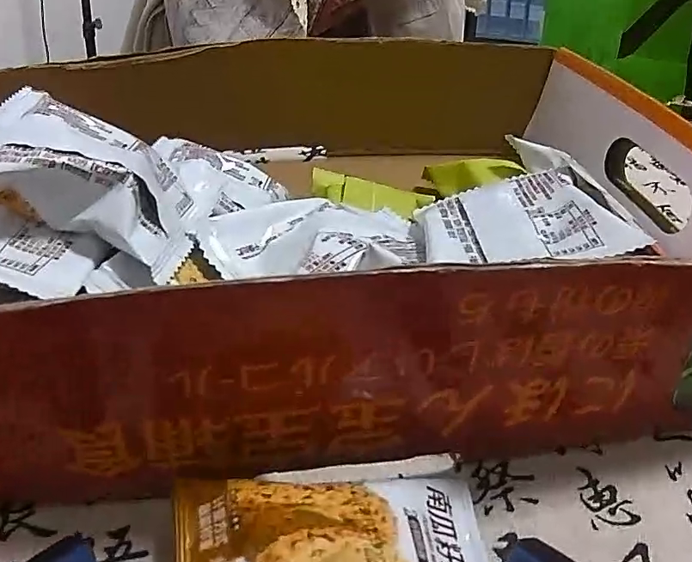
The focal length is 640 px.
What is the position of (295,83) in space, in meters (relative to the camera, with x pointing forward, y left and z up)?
(0.330, 0.025, 0.105)

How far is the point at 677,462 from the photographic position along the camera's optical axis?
0.181m

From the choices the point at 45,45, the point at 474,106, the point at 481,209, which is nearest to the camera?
the point at 481,209

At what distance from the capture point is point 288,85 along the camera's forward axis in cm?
33.0

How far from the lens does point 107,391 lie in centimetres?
13.2

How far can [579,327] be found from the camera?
14.9cm

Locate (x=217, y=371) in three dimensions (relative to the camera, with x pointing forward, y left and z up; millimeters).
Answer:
(135, 27, -19)

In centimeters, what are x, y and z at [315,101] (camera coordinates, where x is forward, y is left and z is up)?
(33.8, 1.6, 9.7)

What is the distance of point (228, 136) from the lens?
0.340m

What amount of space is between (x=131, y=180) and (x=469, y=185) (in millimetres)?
166

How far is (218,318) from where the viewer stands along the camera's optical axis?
126mm

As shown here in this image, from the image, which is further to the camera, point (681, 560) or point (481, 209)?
point (481, 209)

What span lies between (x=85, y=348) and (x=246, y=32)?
91.3 cm

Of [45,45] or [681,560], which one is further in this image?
[45,45]

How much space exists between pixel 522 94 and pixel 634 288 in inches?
9.48

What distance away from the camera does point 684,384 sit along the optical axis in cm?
17.4

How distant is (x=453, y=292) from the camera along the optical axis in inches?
5.28

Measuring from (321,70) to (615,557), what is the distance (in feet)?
0.883

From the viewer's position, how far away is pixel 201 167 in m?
0.234

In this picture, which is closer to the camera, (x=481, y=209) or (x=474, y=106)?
(x=481, y=209)

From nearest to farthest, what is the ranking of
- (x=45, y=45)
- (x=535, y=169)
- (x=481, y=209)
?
(x=481, y=209)
(x=535, y=169)
(x=45, y=45)

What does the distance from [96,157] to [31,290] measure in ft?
0.139

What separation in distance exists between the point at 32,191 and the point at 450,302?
0.117 meters
